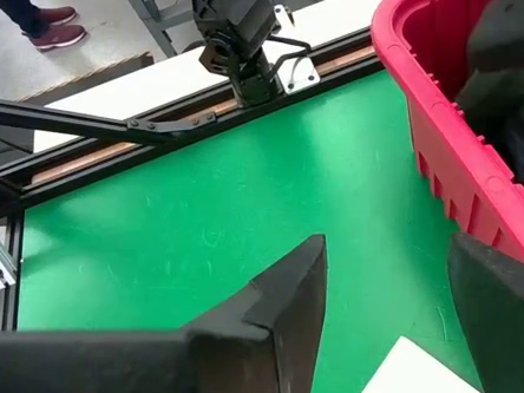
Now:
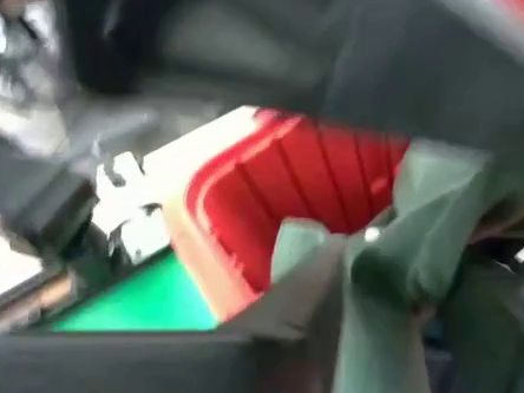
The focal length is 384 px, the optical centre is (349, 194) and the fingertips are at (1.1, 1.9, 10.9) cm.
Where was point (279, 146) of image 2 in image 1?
out of view
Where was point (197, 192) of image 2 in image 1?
[400, 17]
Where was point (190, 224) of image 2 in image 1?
[397, 39]
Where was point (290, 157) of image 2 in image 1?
[471, 6]
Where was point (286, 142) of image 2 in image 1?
out of view
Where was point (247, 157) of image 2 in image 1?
out of view
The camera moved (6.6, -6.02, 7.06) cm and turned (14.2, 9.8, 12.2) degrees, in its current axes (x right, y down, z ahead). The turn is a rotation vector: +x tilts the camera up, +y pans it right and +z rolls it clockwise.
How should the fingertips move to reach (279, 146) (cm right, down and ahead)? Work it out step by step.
Match in image 1: out of view, so can't triangulate
Depth by eye ≈ 29.4 cm
Right of the camera = (x - centre x) × depth / focal length = (279 - 349) × 29.4 / 384 = -5.4 cm
Down from the camera = (y - centre y) × depth / focal length = (146 - 194) × 29.4 / 384 = -3.7 cm
Offset = (right, down, depth) - fingertips = (-5.4, -3.7, 29.4) - (1.1, 1.9, 10.9) = (-6.5, -5.6, 18.5) cm
Between the fingers? no
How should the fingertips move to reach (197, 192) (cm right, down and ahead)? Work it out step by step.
Match in image 1: (400, 17)
Lens distortion: small
Without the rotation = (400, 17) rotated by (-14.2, -9.8, -12.2) degrees = (307, 123)
Parallax in x = 307 - 197 = 110 px
Pixels from centre = 307 - 349 = -42 px
Depth = (focal length × move right - pixels from centre × move ahead) / parallax = (384 × 6.6 - (-42) × 7.06) / 110 = (2534.4 - (-296.52)) / 110 = 2830.92 / 110 = 25.7 cm
Right of the camera = (x - centre x) × depth / focal length = (197 - 349) × 25.7 / 384 = -10.2 cm
Down from the camera = (y - centre y) × depth / focal length = (192 - 194) × 25.7 / 384 = -0.1 cm
Offset = (right, down, depth) - fingertips = (-10.2, -0.1, 25.7) - (1.1, 1.9, 10.9) = (-11.3, -2.0, 14.8) cm
Between the fingers? no
